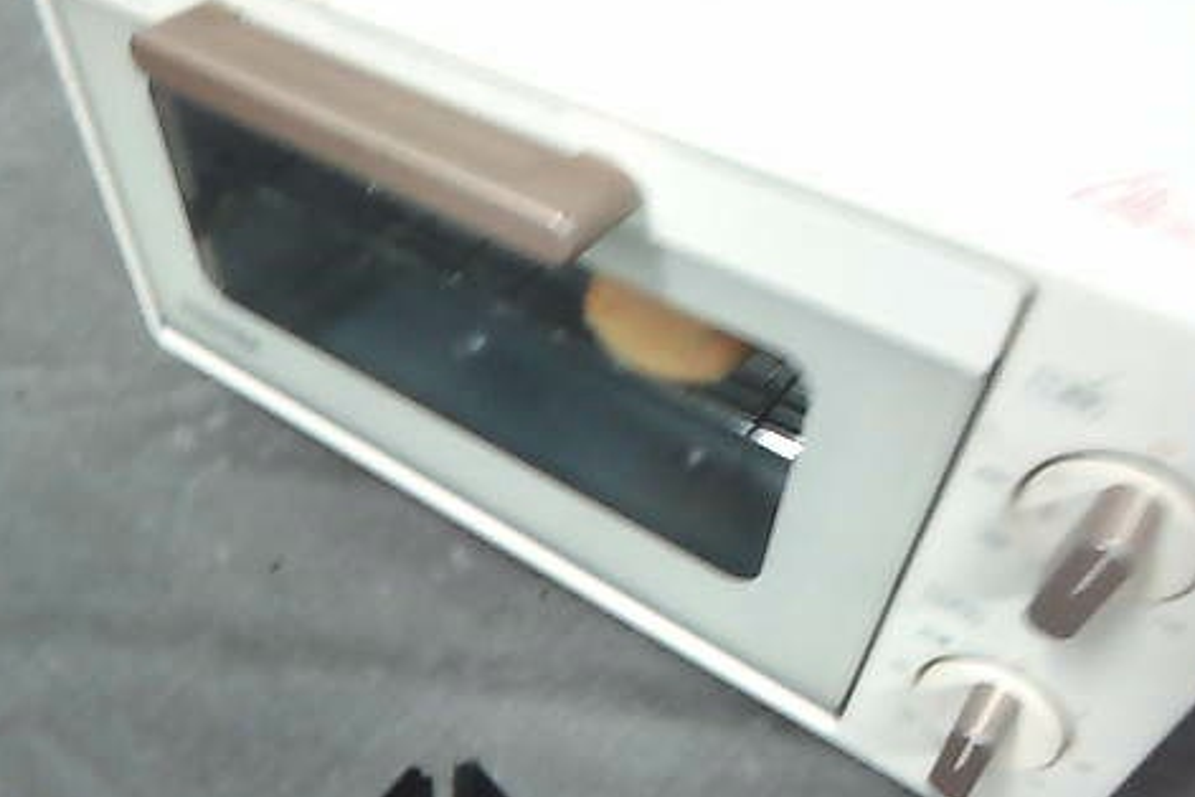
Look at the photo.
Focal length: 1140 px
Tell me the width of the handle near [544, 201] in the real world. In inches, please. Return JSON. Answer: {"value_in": 0.9}
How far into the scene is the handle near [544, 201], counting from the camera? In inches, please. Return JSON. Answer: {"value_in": 9.2}
